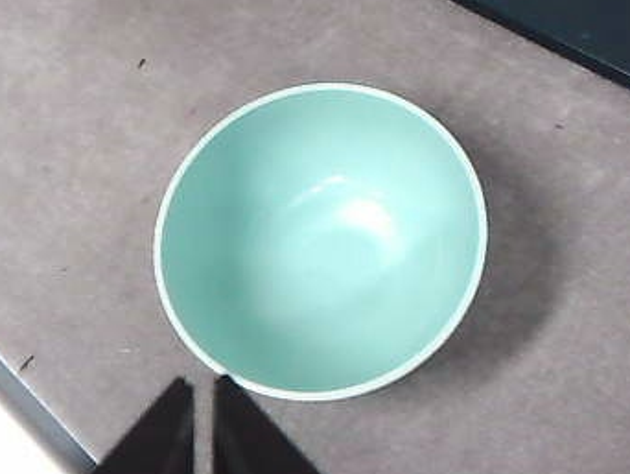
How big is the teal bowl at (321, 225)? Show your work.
Actual size: about 12.5 cm
Edges: (155, 241), (485, 241)
Apparent size = 485 - 155 = 330 px
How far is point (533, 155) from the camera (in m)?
0.337
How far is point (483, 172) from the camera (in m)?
0.341
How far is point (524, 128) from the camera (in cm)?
34.2
